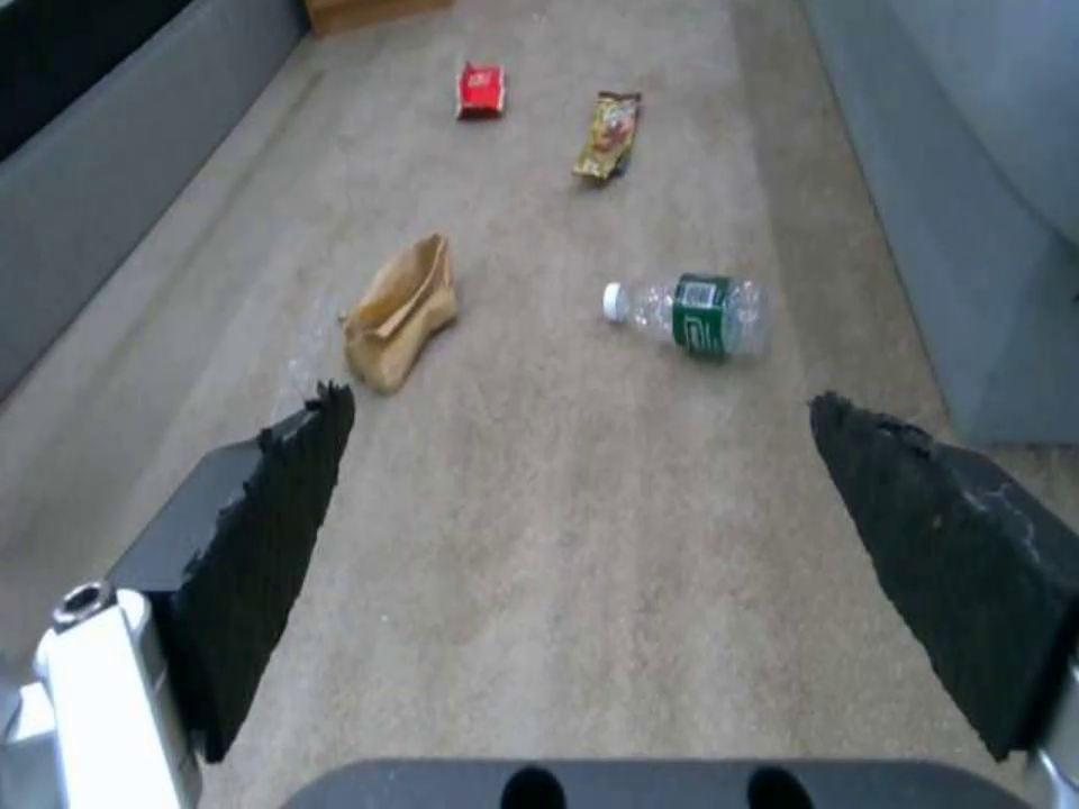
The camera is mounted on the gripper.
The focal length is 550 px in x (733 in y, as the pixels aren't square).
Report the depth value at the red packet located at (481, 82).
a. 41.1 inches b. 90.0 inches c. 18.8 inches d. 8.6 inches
a
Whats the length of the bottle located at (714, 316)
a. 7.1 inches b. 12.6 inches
a
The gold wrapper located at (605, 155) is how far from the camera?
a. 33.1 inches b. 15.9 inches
a
